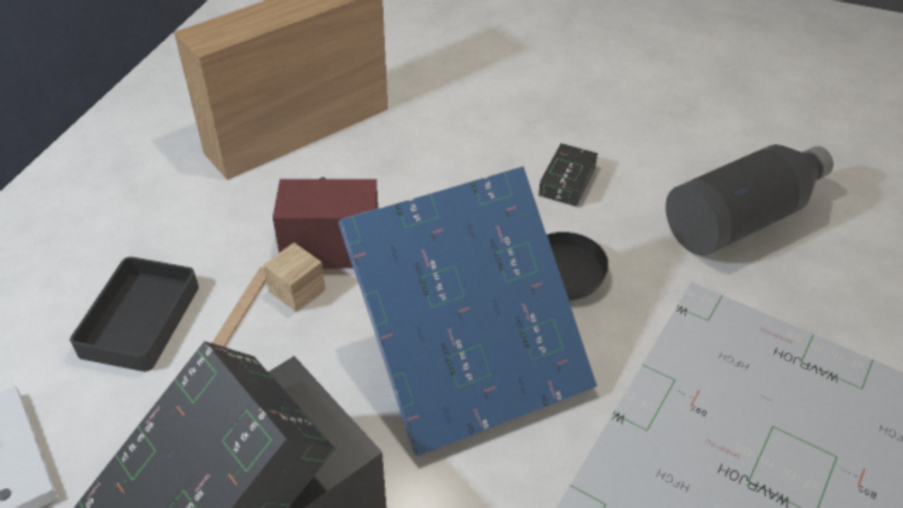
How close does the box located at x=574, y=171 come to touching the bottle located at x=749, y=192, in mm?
78 millimeters
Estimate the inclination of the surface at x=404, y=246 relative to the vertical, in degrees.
51°
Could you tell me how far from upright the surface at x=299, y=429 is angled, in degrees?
36°
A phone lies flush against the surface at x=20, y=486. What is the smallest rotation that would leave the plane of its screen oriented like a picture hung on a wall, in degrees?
90°
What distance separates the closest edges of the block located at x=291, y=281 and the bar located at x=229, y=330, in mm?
7 millimeters
